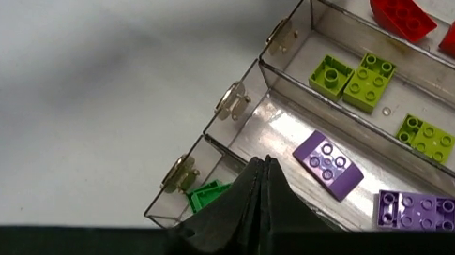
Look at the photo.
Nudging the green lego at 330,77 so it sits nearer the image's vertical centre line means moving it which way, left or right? Left
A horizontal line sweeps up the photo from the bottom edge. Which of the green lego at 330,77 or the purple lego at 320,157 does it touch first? The purple lego
